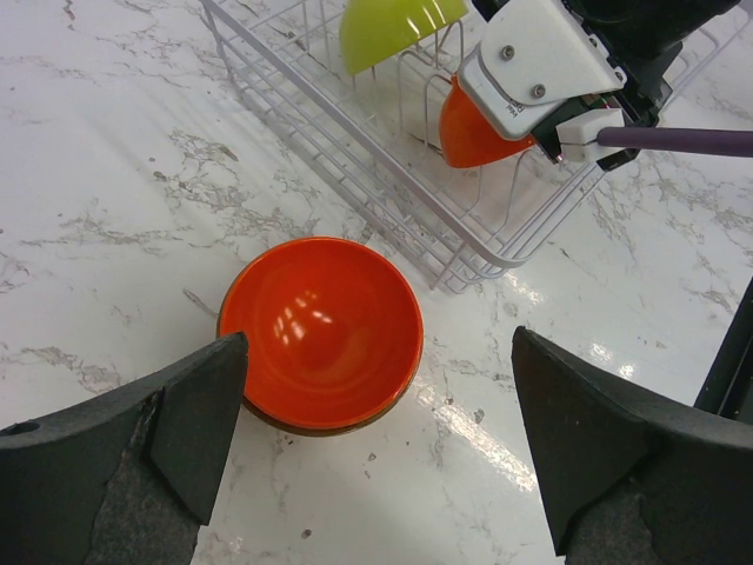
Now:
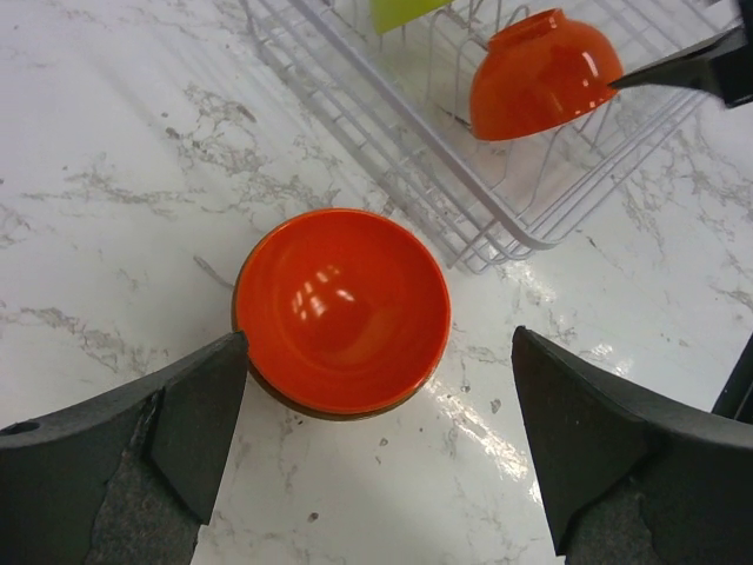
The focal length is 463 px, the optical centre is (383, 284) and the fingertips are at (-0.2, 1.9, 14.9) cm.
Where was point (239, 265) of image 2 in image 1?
[223, 295]
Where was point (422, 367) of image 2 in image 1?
[399, 381]
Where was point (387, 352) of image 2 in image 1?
[366, 369]
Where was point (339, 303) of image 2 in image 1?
[318, 325]
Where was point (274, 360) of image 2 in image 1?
[259, 383]
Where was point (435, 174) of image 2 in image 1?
[411, 201]
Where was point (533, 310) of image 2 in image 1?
[511, 321]
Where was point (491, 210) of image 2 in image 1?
[456, 233]
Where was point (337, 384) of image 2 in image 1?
[319, 402]
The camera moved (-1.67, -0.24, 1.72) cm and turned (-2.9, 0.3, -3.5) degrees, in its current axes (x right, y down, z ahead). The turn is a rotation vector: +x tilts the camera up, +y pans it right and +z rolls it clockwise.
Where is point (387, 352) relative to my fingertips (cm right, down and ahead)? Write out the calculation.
Same point in image 1: (366, 369)
Lens distortion: small
With the camera's turn undone = (366, 369) rotated by (2.9, -0.3, 3.5) degrees = (359, 344)
Parallax in x = 359 − 387 = -28 px
Pixels from centre = 359 − 383 = -24 px
Depth = (focal length × move right − pixels from centre × move ahead) / parallax = (463 × (-1.67) − (-24) × 1.72) / (-28) = (-773.21 − (-41.28)) / (-28) = -731.93 / (-28) = 26.1 cm
Right of the camera = (x − centre x) × depth / focal length = (387 − 383) × 26.1 / 463 = 0.2 cm
Down from the camera = (y − centre y) × depth / focal length = (352 − 284) × 26.1 / 463 = 3.8 cm
Offset = (right, down, depth) − fingertips = (0.2, 3.8, 26.1) − (-0.2, 1.9, 14.9) = (0.4, 1.9, 11.2) cm
Would closing now pinch that exact spot? no
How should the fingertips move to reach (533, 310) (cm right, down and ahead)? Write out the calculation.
Same point in image 1: (511, 321)
Lens distortion: small
With the camera's turn undone = (511, 321) rotated by (2.9, -0.3, 3.5) degrees = (506, 305)
Parallax in x = 506 − 533 = -27 px
Pixels from centre = 506 − 383 = 123 px
Depth = (focal length × move right − pixels from centre × move ahead) / parallax = (463 × (-1.67) − 123 × 1.72) / (-27) = (-773.21 − 211.56) / (-27) = -984.77 / (-27) = 36.5 cm
Right of the camera = (x − centre x) × depth / focal length = (533 − 383) × 36.5 / 463 = 11.8 cm
Down from the camera = (y − centre y) × depth / focal length = (310 − 284) × 36.5 / 463 = 2.0 cm
Offset = (right, down, depth) − fingertips = (11.8, 2.0, 36.5) − (-0.2, 1.9, 14.9) = (12.0, 0.1, 21.6) cm
Would closing now pinch that exact spot? no
